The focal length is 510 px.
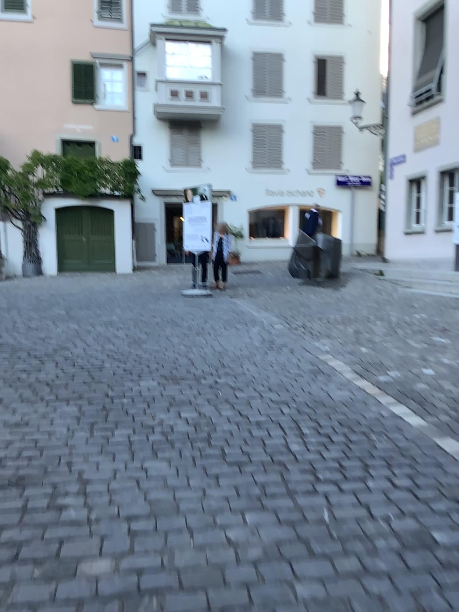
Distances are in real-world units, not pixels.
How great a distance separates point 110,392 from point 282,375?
1553 millimetres

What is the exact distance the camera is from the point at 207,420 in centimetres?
354

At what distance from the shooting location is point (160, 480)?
106 inches

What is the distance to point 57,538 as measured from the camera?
218cm

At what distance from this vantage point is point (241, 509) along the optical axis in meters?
2.43

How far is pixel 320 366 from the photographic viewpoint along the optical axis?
498 centimetres

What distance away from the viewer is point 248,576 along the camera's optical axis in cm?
196

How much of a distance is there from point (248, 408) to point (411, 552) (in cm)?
178

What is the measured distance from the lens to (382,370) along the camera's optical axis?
15.8 feet

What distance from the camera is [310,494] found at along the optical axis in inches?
101

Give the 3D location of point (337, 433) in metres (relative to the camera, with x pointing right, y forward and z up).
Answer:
(0.72, 3.37, -0.89)

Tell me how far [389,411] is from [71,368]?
288 cm

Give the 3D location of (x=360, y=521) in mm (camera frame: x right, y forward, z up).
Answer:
(615, 2355, -1031)

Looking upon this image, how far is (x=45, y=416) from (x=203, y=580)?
6.80 feet

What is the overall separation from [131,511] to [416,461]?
65.9 inches

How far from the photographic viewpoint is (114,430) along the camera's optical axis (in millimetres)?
3342

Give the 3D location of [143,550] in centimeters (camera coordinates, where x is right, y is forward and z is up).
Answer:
(-35, 210, -104)
